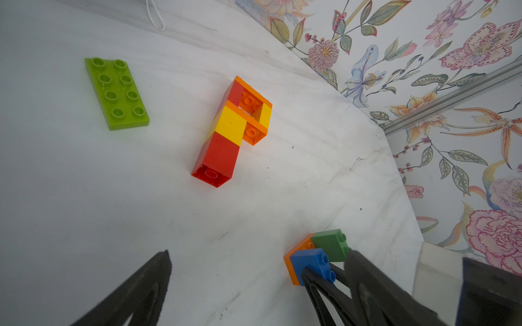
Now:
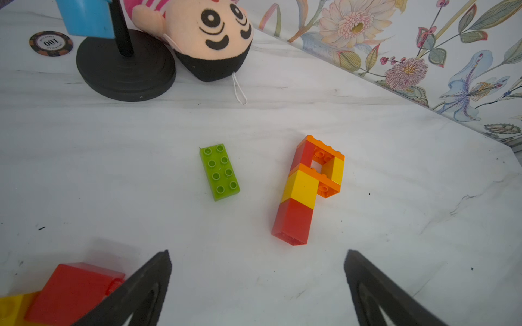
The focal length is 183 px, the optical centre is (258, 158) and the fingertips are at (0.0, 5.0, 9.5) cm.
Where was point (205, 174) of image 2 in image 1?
[93, 90]
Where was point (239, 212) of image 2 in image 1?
[147, 147]
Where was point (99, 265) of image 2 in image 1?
out of view
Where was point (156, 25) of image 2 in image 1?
out of view
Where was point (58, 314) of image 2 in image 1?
out of view
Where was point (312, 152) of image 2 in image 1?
[241, 94]
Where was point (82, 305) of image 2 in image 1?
out of view
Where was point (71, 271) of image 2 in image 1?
out of view
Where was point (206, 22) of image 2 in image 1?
out of view
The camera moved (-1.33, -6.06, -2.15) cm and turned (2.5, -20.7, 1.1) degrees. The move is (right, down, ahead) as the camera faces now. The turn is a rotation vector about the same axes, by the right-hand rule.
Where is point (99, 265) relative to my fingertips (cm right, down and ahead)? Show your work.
In image 1: out of view, so can't triangulate
Depth by eye ≈ 16.4 cm
Right of the camera ≈ -14.2 cm
Down from the camera ≈ 9.0 cm
From the fingertips = (right, down, depth) - fingertips = (-14.2, 9.0, 16.4) - (0.0, 5.0, 9.5) = (-14.2, 4.0, 6.9) cm
Would closing now pinch that exact spot? no
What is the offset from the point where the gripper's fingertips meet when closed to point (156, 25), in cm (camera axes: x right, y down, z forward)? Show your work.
In image 1: out of view, so can't triangulate
Depth by eye ≈ 22.2 cm
Right of the camera ≈ -12.4 cm
Down from the camera ≈ -15.1 cm
From the fingertips = (right, down, depth) - fingertips = (-12.4, -15.1, 22.2) - (0.0, 5.0, 9.5) = (-12.4, -20.1, 12.7) cm
Would closing now pinch that exact spot? no
